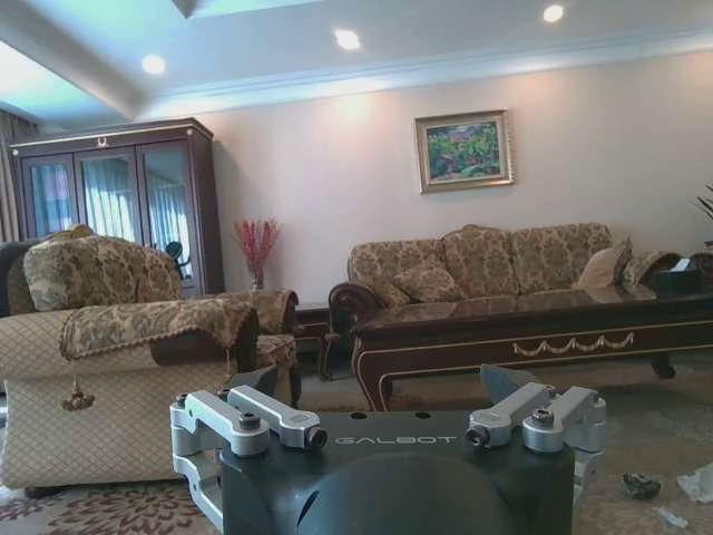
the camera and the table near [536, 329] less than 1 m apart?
no
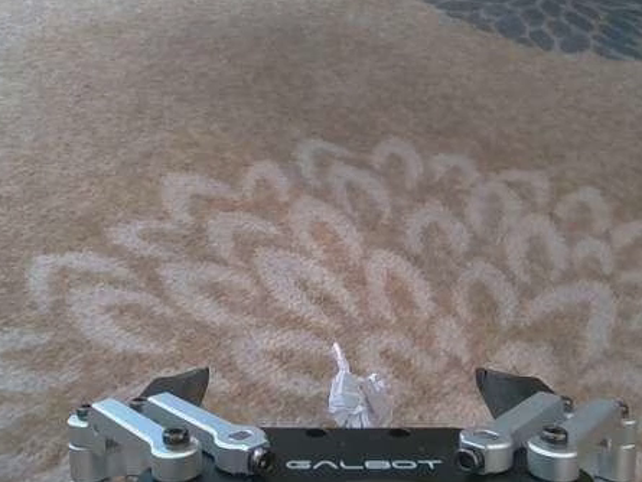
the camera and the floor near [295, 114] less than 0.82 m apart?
yes
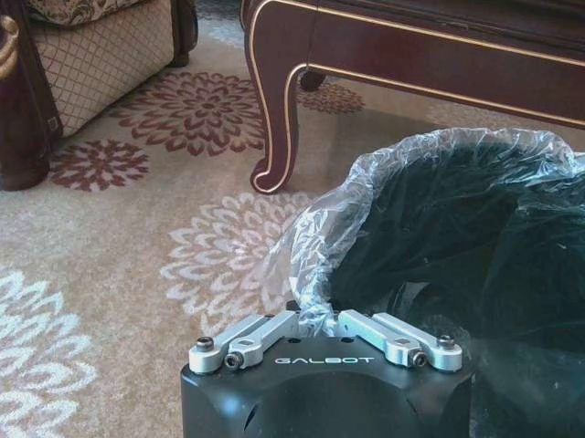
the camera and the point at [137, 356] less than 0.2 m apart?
no
